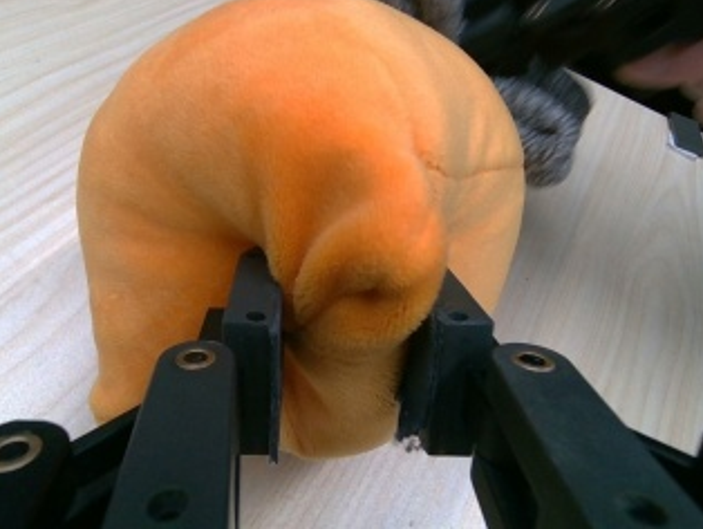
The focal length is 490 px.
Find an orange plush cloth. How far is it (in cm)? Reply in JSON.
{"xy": [305, 135], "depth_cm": 7.7}
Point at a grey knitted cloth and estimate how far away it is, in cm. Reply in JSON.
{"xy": [545, 97], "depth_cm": 16.1}
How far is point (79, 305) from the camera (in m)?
0.173
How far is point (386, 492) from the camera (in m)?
0.155
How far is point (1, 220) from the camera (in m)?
0.188
